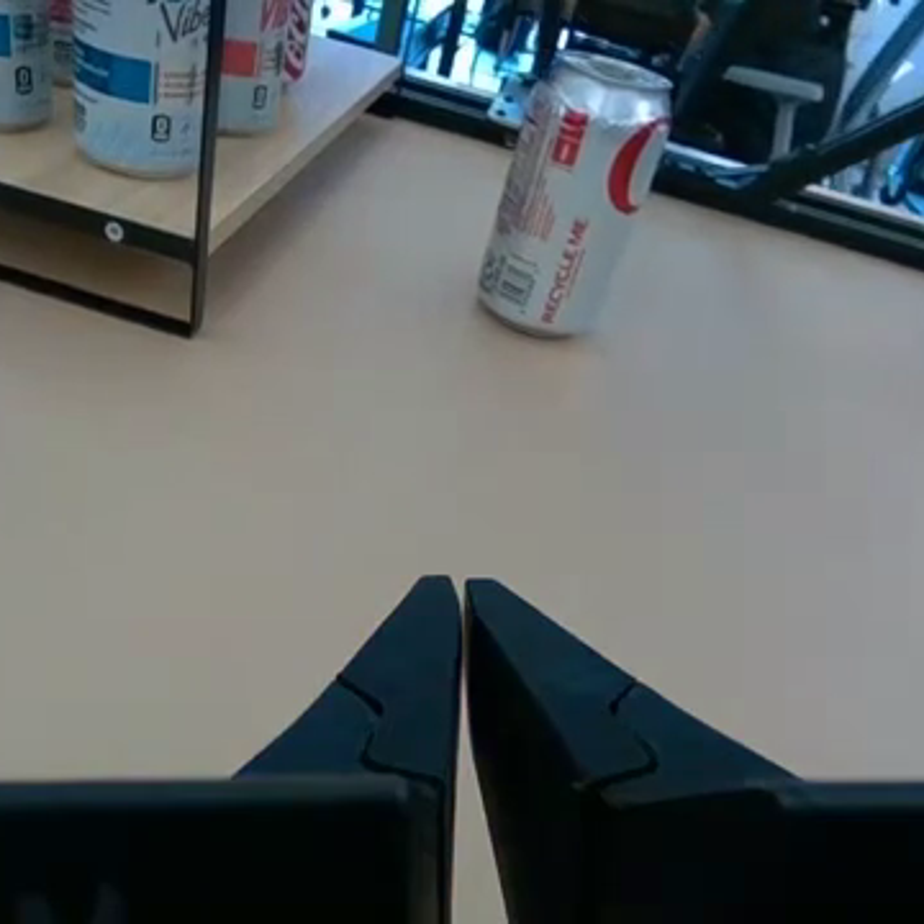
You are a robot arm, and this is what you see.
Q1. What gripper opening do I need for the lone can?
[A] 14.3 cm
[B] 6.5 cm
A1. [B] 6.5 cm

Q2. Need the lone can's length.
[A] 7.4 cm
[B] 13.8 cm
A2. [B] 13.8 cm

